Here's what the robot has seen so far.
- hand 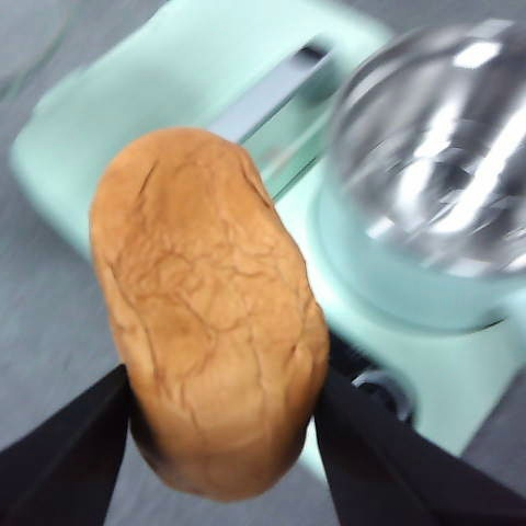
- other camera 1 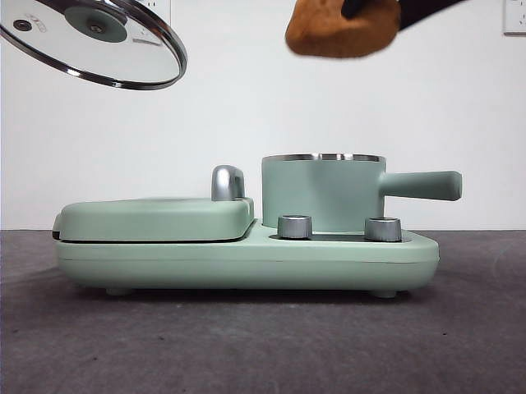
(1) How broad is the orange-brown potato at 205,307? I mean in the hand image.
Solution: Approx. 4.5 cm.
